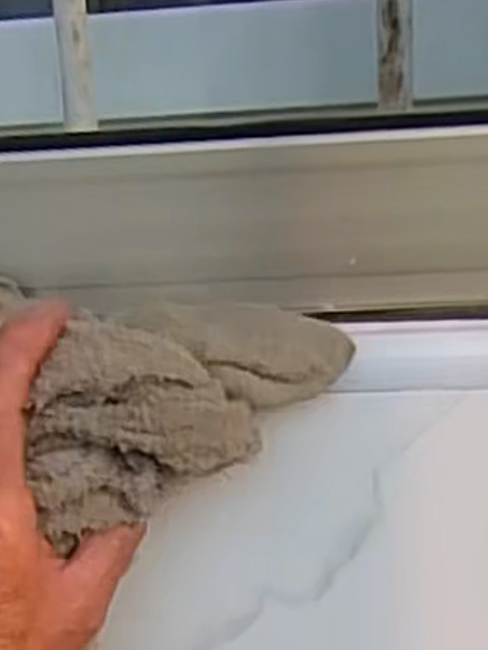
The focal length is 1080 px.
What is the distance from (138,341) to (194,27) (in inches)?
10.82

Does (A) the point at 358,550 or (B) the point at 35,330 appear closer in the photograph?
(B) the point at 35,330

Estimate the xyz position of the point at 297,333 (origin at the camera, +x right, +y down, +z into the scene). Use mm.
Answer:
(19, 3, 386)

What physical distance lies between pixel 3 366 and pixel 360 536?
0.513ft

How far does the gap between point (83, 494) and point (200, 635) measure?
0.335 ft

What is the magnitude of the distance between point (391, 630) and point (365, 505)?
0.06 meters

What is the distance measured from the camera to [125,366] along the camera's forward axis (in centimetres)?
34.6

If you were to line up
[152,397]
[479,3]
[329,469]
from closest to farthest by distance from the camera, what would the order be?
1. [152,397]
2. [329,469]
3. [479,3]

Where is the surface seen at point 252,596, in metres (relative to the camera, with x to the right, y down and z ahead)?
(0.004, 0.107, 0.419)

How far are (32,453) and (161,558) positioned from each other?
8.3cm

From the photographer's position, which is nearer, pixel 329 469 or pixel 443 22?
pixel 329 469

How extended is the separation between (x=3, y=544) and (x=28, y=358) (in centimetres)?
6.1

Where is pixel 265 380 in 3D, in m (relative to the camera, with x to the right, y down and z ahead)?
(0.007, 0.020, 0.379)

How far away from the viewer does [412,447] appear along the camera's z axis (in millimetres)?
407

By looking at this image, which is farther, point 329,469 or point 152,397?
point 329,469

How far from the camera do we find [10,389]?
34.7 centimetres

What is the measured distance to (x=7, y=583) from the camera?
34.0cm

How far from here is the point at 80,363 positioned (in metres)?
0.35

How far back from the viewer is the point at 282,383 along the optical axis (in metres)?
0.38

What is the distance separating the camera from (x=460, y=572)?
421mm

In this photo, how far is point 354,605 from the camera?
1.387ft

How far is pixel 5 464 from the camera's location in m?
0.34

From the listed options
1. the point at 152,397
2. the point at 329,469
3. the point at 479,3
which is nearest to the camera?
the point at 152,397
